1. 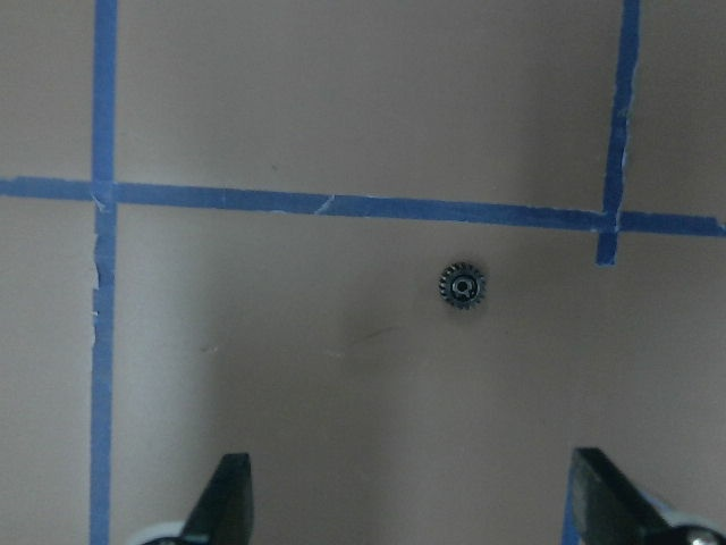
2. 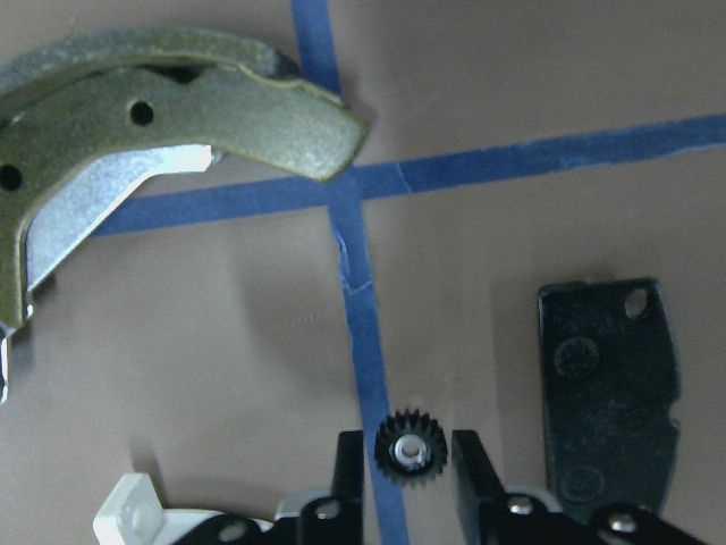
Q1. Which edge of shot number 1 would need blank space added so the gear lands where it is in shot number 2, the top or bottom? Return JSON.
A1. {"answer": "top"}

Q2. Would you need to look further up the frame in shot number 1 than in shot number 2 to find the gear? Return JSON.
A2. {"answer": "yes"}

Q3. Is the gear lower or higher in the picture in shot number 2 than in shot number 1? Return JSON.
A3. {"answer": "lower"}

